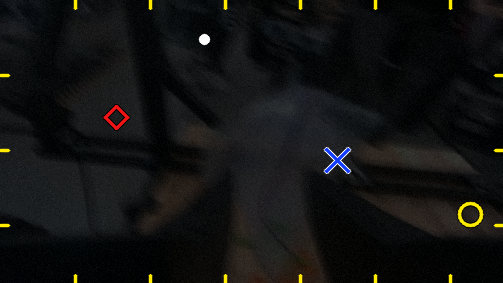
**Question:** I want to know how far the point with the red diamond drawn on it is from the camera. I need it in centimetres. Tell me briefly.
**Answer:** It's 195.1 cm away.

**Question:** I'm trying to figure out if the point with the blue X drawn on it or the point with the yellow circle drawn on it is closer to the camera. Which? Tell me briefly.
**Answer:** The point with the blue X drawn on it.

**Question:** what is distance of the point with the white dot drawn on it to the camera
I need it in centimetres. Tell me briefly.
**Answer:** Its depth is about 216.2 cm.

